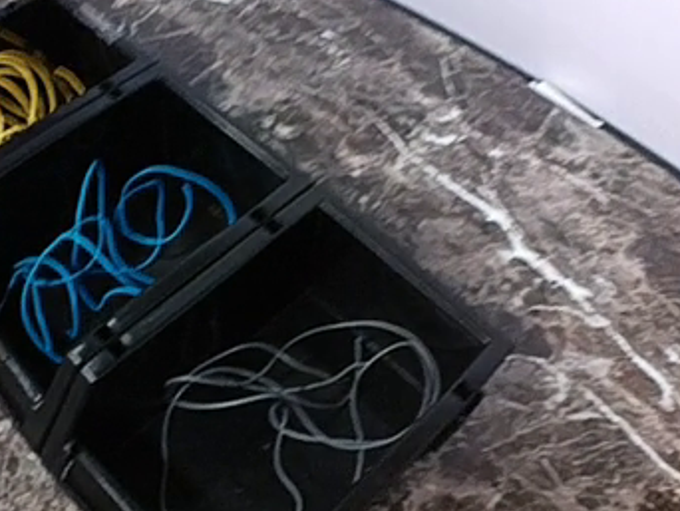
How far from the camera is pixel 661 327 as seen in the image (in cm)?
39.7

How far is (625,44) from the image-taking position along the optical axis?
1.530 ft

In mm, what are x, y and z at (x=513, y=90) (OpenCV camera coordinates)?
(133, -124, 497)

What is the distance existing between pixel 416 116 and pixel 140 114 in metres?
0.20

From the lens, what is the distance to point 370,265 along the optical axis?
1.035 ft

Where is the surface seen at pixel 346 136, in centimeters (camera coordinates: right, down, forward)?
(0.5, -7.9, 45.0)

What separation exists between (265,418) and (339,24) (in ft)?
1.06

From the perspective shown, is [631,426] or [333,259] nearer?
[333,259]

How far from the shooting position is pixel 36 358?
326mm

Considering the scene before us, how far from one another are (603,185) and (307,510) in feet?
0.98

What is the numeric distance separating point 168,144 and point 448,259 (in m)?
0.18

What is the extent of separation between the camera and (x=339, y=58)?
0.49 m

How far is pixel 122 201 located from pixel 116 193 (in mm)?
11

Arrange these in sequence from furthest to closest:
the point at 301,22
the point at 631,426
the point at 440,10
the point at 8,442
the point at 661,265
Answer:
1. the point at 440,10
2. the point at 301,22
3. the point at 661,265
4. the point at 631,426
5. the point at 8,442

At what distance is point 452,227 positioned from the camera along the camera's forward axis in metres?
0.42

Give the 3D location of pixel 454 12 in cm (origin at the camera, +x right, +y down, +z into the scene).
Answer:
(9.9, -20.3, 54.6)

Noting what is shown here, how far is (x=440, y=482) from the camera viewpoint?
0.33 metres

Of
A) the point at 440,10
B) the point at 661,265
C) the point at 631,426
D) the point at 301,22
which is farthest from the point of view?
the point at 440,10

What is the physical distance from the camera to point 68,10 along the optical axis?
1.258ft

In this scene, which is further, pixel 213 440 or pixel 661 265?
pixel 661 265

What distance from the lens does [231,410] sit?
33.2cm

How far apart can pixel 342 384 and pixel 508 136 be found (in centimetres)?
22.6
